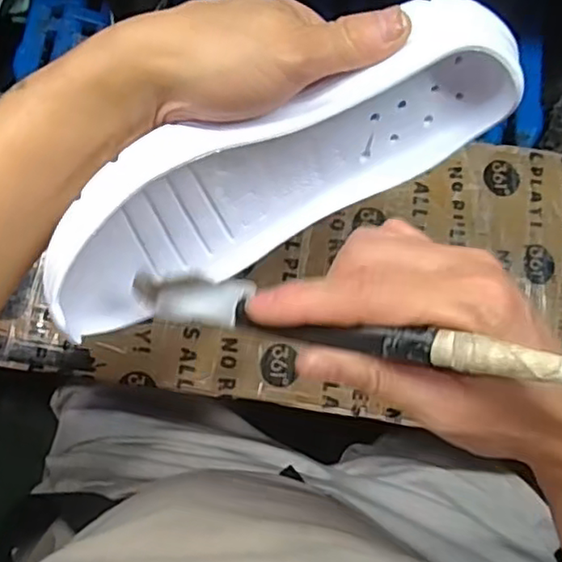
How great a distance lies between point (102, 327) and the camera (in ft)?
1.037

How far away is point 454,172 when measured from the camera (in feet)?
1.864

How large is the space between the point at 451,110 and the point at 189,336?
287 mm

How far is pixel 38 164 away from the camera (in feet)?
0.881

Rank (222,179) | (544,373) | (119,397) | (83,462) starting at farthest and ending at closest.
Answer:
(119,397) → (83,462) → (222,179) → (544,373)

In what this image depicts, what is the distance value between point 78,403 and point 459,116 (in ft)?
1.496

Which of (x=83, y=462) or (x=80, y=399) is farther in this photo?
(x=80, y=399)

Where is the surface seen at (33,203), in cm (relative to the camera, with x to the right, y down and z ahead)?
(-11.1, -3.5, 27.7)

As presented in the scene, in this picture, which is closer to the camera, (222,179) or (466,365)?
(466,365)

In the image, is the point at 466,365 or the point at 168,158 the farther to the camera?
the point at 168,158

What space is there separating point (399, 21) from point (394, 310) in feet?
0.448

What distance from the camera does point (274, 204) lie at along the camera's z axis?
1.128 feet

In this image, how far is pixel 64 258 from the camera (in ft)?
0.903

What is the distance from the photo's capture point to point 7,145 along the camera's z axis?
26.2 centimetres

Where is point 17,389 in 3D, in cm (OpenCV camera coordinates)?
(-48.6, 19.8, 116.0)

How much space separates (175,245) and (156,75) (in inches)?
3.71

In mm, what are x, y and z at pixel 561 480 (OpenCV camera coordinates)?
(119, 84, 283)

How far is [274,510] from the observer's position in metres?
0.413

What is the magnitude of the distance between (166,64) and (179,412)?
17.72 inches

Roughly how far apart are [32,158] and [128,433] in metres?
0.386

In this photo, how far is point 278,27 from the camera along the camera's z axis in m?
0.271

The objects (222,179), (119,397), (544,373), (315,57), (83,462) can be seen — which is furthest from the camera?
(119,397)

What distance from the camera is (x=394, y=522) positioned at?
57.1cm
